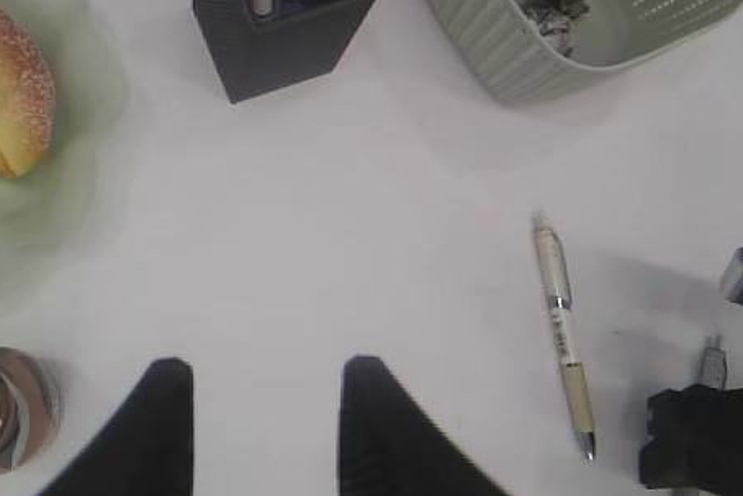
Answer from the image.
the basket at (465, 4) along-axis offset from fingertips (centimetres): 38
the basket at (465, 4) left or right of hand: right
